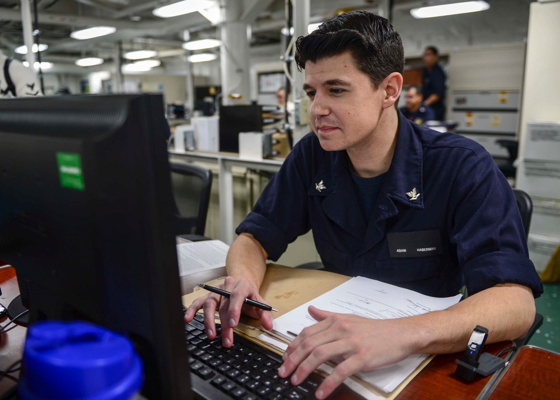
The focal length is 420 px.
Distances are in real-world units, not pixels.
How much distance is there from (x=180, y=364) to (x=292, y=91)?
7.44 ft

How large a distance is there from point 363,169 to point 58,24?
7.61 metres

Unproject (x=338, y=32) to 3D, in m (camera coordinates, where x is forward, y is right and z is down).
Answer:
(1.02, 0.14, -0.41)

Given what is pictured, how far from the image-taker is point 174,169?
1827mm

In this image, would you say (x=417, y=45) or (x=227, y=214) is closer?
(x=227, y=214)

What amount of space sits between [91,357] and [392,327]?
467 mm

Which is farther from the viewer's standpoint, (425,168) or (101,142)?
(425,168)

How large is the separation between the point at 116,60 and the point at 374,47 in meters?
9.17

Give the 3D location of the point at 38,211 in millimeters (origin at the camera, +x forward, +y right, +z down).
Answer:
(517, -299, 14)

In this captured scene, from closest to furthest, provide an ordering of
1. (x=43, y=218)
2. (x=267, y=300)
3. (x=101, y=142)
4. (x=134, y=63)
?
(x=101, y=142)
(x=43, y=218)
(x=267, y=300)
(x=134, y=63)

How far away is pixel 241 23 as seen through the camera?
426 cm

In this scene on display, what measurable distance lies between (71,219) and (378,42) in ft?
2.80

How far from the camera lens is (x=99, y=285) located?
0.48 meters

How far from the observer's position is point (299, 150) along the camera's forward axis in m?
1.28

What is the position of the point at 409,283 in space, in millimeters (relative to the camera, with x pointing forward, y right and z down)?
(1085, 335, 218)

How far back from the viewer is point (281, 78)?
8.48 meters

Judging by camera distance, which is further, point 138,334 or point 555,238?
point 555,238

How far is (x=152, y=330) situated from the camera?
0.45 m

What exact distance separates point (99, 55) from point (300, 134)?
12.1 m

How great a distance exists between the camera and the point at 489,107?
5.88 metres

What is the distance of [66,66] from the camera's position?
44.1ft

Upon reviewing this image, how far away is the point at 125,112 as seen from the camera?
0.40 metres

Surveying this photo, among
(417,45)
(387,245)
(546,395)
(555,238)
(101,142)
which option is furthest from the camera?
(417,45)
